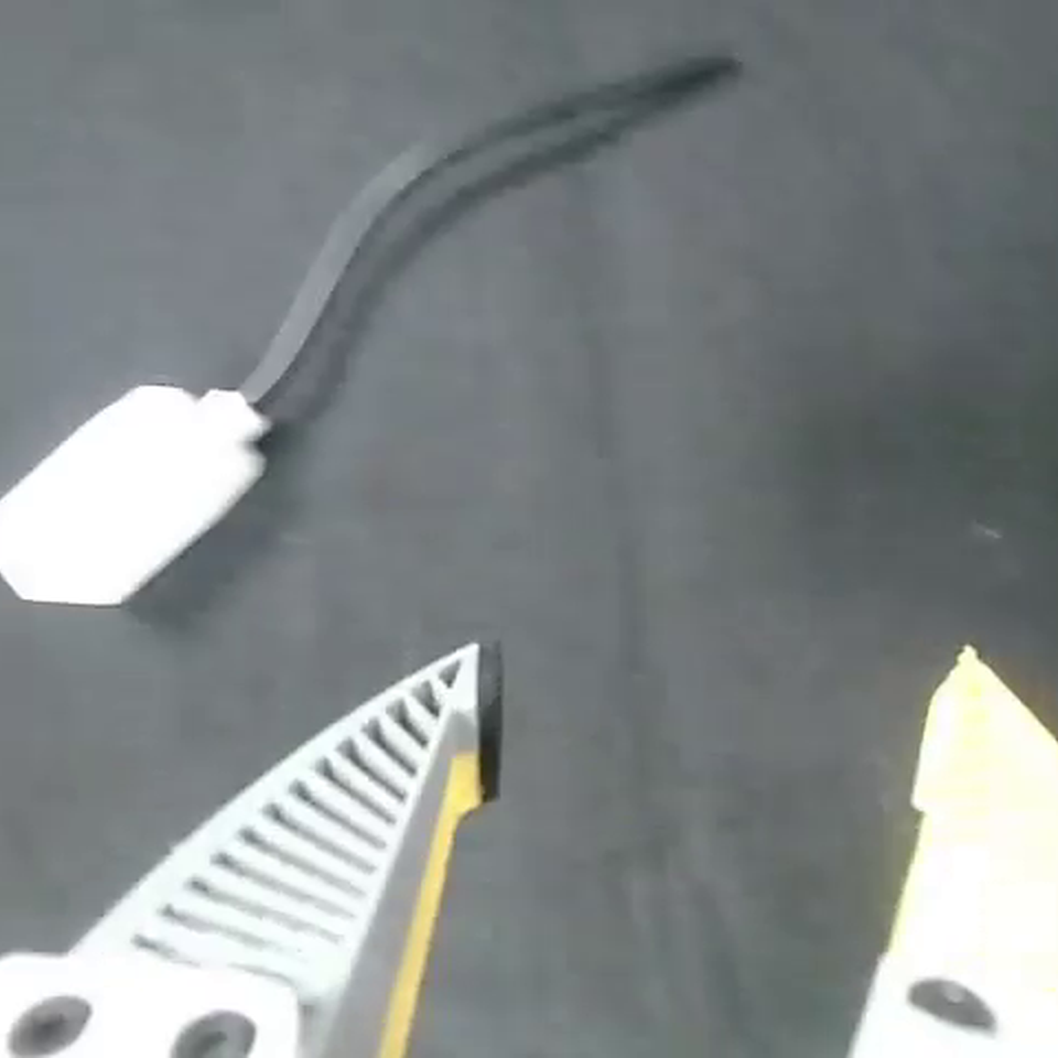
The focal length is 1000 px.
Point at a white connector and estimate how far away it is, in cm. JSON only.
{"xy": [122, 499], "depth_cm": 21.1}
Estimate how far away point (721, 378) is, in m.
0.194
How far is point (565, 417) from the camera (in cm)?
20.0
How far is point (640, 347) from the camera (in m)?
0.197
